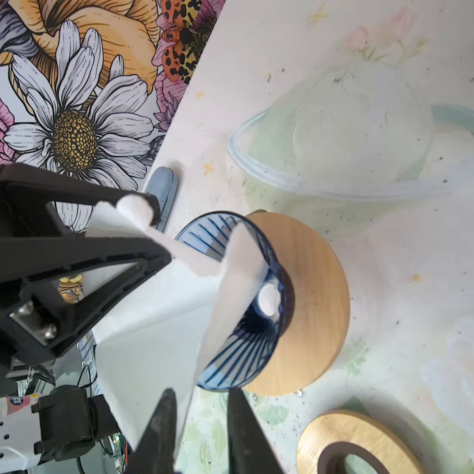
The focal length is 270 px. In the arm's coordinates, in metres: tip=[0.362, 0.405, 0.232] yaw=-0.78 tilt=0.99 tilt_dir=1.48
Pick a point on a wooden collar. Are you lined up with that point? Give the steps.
Wooden collar: pixel (313, 287)
Where the gripper would land if lowered vertically: (307, 366)
Error right in the picture: about 0.009 m
Error up in the picture: about 0.044 m
Picture right, in the arm's axes = (cos(yaw), sin(yaw)) = (cos(-0.78), sin(-0.78)) = (0.711, -0.703)
Picture up, in the arm's axes = (-sin(yaw), cos(yaw)) = (0.703, 0.711)
Move = error right * picture right + error up * picture up = 0.009 * (0.711, -0.703) + 0.044 * (0.703, 0.711) = (0.037, 0.025) m
Goal = tip + move = (0.362, 0.405) + (0.037, 0.025) = (0.399, 0.430) m
Length of the move = sqrt(0.037^2 + 0.025^2) = 0.045 m
Lined up (within 0.02 m)? 0.045 >= 0.02, so no
